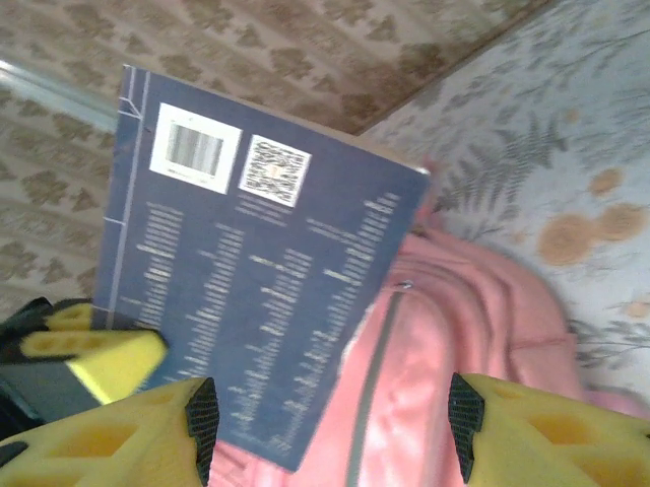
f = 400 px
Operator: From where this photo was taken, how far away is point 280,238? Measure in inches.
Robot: Somewhere near 7.0 in.
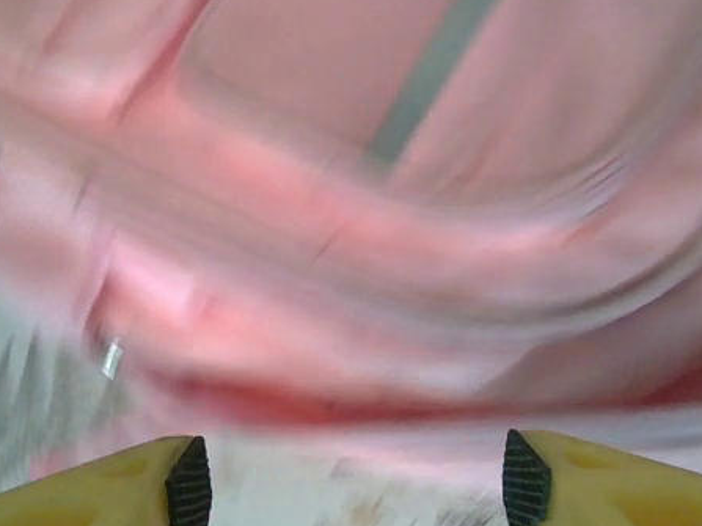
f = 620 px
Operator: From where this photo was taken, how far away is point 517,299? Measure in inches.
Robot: Somewhere near 6.6 in.
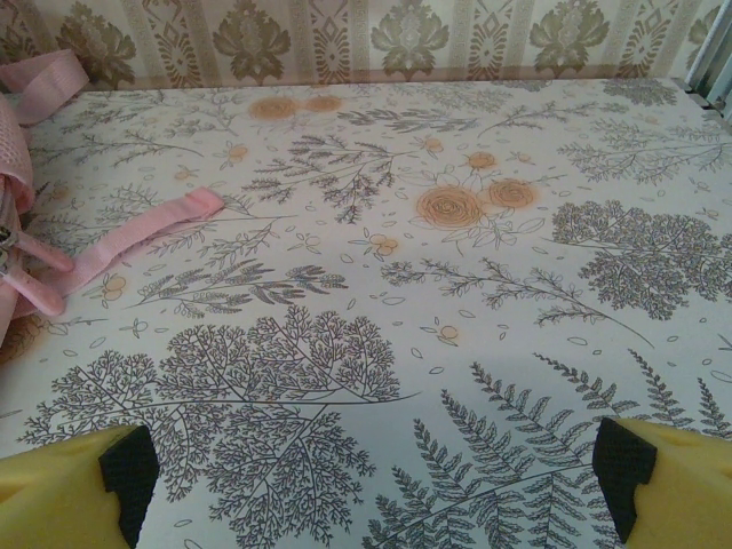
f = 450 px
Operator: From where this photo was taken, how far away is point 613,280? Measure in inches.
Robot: Somewhere near 9.0 in.
